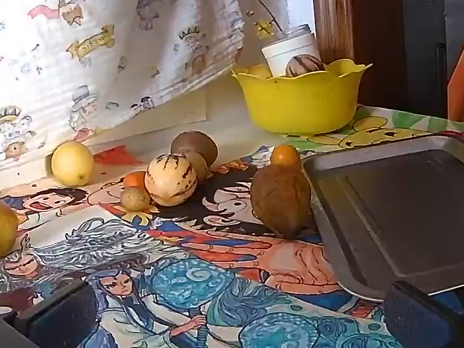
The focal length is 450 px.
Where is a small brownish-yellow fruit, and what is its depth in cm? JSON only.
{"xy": [279, 187], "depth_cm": 36.2}
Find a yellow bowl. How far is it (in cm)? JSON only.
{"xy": [312, 104], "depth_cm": 61.8}
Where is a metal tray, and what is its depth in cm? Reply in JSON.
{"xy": [428, 212], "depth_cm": 36.6}
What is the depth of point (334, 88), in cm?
60.9
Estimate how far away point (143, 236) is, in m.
0.381
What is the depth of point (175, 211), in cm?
43.8
